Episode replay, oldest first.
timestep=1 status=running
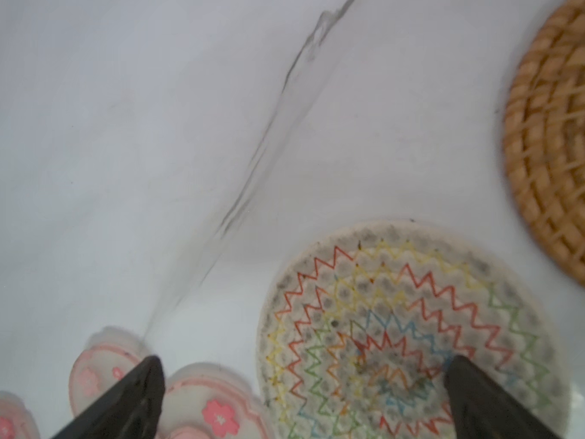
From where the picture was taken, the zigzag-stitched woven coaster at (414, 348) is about 10.2 centimetres away.
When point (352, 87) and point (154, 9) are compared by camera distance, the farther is point (154, 9).
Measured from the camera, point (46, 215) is 17.1 centimetres away.
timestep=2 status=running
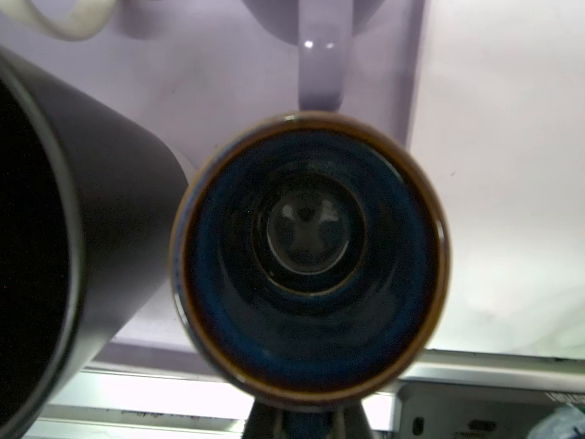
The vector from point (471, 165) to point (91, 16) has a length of 18.9 centimetres.
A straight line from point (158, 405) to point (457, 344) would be 17.3 centimetres long.
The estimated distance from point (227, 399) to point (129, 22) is 19.6 centimetres.
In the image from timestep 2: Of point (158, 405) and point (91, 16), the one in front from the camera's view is point (91, 16).
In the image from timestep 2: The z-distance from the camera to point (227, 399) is 17.0 centimetres.
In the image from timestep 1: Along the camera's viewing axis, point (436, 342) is 9.9 centimetres out.
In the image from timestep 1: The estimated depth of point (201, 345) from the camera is 13.8 centimetres.
